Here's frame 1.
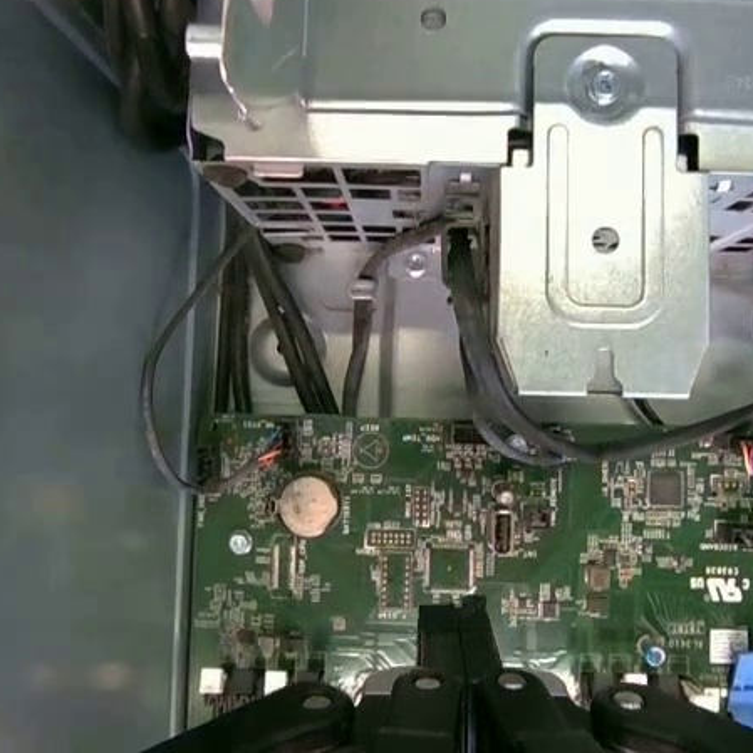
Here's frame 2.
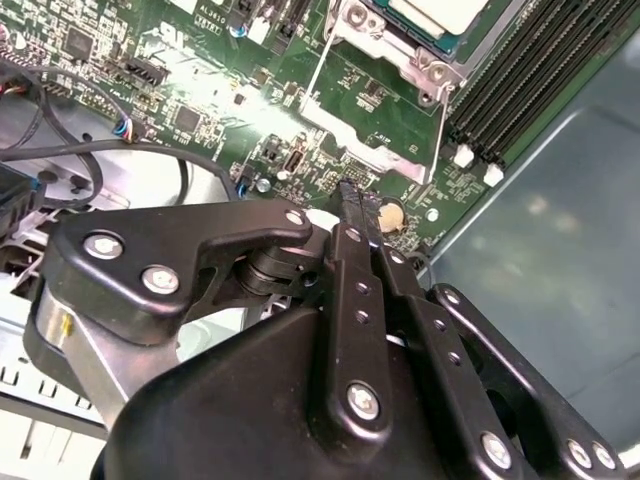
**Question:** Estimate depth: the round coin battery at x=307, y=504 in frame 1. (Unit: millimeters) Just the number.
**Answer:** 223

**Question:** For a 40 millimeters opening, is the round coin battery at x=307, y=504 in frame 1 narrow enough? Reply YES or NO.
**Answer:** YES.

